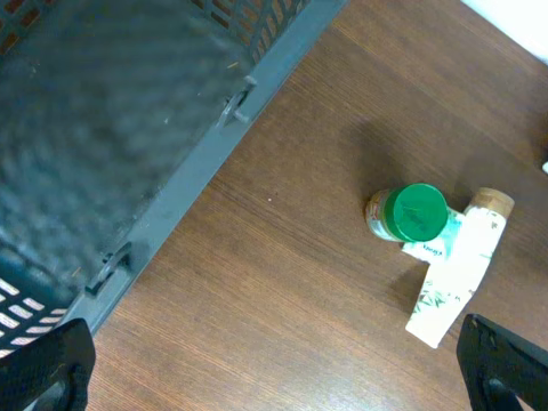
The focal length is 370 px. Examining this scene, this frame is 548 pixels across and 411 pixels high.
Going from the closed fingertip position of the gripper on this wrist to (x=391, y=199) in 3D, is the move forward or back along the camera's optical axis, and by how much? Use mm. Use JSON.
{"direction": "forward", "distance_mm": 319}

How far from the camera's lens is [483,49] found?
20.66 inches

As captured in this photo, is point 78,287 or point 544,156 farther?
point 544,156

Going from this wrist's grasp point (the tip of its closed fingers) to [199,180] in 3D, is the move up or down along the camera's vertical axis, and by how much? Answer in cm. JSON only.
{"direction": "up", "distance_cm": 4.8}

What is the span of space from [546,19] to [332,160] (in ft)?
1.123

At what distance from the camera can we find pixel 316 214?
1.561 ft

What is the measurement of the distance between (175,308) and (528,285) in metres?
0.483

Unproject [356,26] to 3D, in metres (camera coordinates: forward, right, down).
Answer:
(0.499, 0.112, -0.242)

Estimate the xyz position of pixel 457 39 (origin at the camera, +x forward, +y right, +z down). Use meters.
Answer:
(0.519, 0.260, -0.236)

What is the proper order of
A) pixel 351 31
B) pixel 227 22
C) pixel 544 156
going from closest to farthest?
pixel 227 22 < pixel 351 31 < pixel 544 156

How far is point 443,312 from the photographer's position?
0.460 meters

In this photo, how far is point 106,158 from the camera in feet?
1.447

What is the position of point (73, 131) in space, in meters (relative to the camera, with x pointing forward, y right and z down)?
(0.438, -0.236, -0.087)

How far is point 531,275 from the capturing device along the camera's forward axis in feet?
1.692

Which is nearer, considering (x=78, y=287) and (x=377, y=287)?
(x=78, y=287)

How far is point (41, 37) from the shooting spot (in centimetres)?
43.9

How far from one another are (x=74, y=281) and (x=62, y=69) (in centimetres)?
25.1

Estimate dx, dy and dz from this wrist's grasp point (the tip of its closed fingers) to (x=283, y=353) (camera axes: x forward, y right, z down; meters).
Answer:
(0.365, 0.012, 0.150)

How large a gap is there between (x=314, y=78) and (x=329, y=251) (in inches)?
8.95

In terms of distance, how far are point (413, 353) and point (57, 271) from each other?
1.488ft

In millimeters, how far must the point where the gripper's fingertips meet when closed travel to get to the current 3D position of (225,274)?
368

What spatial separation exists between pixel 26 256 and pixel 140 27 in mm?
302

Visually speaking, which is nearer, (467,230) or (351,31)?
(467,230)

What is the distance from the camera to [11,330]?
33.6cm

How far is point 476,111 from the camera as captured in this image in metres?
0.518

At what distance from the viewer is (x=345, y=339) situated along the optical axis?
0.472 metres

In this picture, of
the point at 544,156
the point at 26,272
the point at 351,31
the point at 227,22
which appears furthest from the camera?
the point at 544,156
